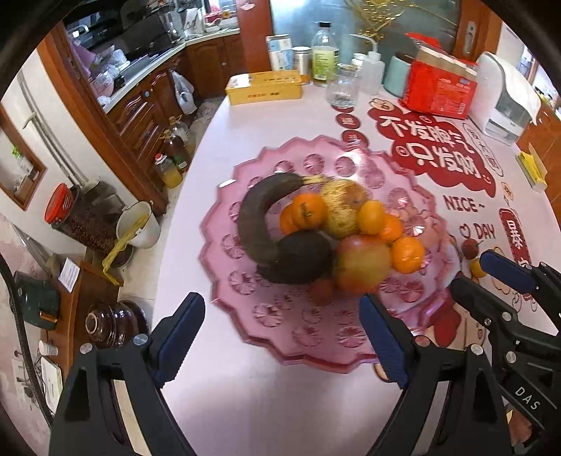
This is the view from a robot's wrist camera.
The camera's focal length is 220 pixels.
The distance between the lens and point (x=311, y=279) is 8.6 inches.
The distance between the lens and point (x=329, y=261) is 8.6 inches.
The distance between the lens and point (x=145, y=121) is 40.0 inches.
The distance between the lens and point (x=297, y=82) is 16.2 inches.
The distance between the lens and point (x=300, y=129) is 15.3 inches.
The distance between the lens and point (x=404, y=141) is 14.4 inches.
